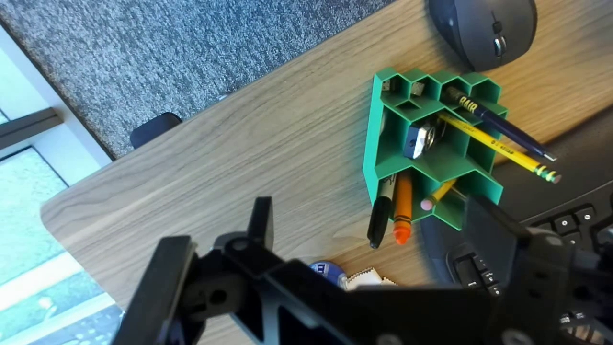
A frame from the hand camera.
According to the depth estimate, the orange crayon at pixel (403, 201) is 31 cm from the camera.
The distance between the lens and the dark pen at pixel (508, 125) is 26 cm.
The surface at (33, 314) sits 144 cm from the camera.
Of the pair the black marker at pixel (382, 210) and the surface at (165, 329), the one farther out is the black marker at pixel (382, 210).
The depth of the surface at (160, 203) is 42 cm.
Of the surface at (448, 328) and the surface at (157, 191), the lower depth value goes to the surface at (448, 328).
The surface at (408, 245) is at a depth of 42 cm.
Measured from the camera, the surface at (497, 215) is 14 cm away.
